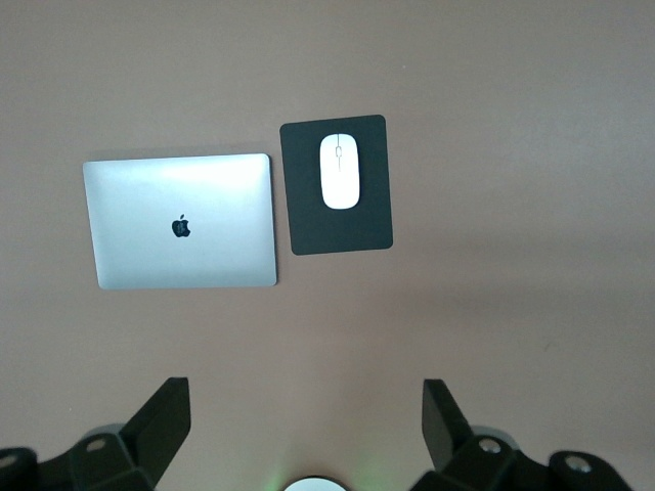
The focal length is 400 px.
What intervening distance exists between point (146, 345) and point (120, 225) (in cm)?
21.1

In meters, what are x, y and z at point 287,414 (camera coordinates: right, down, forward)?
(-0.077, 0.291, 0.697)

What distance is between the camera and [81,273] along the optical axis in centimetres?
67.1

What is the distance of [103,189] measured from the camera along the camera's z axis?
640 millimetres

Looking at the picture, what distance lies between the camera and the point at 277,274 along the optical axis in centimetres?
65.5

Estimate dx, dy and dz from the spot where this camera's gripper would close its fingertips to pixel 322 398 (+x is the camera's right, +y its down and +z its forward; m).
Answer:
(-0.003, 0.196, 0.524)

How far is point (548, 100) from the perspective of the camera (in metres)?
0.594

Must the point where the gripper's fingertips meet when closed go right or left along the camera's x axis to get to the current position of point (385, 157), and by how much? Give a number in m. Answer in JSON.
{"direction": "right", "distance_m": 0.095}

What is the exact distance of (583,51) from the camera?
580 mm

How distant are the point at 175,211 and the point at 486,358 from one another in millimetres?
568

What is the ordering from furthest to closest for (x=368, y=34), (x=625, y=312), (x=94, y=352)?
(x=94, y=352)
(x=625, y=312)
(x=368, y=34)

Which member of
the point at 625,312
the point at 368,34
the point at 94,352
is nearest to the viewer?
the point at 368,34

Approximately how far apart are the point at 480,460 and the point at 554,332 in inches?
25.57

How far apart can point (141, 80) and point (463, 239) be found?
0.566m

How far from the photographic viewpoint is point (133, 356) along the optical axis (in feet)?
2.268

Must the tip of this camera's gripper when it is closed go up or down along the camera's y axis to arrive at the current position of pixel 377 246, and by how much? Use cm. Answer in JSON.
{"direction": "up", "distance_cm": 6.9}

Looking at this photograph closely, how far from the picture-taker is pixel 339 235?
2.101 feet

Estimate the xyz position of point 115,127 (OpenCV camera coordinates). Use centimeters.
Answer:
(-34.5, -19.6, 62.9)

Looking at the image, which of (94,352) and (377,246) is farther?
(94,352)

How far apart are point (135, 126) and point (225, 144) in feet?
0.485

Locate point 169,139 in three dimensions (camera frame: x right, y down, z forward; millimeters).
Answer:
(-257, -176, 628)

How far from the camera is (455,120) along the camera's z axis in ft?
1.984

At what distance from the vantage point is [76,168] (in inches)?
25.28

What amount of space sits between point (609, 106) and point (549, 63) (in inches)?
4.44

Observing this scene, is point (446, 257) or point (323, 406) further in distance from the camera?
point (323, 406)

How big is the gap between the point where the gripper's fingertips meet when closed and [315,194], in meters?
0.491
